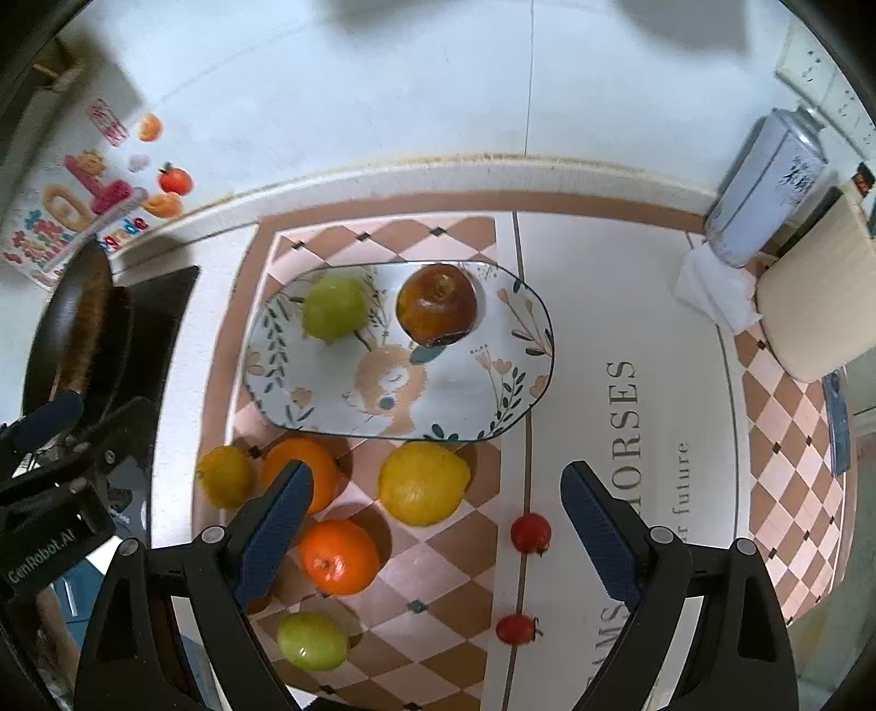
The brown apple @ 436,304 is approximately 2.4 inches in width.
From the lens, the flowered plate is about 11.2 inches away.
